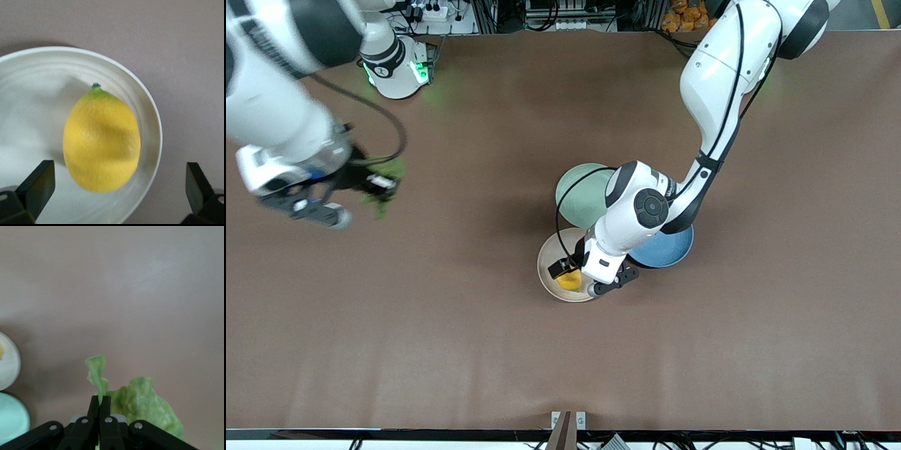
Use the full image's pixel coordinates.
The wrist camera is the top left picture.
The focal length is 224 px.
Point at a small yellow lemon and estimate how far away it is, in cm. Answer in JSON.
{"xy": [101, 140], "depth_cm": 15.6}
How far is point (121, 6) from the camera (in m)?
0.203
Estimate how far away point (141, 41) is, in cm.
21.8
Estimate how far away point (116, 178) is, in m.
0.164
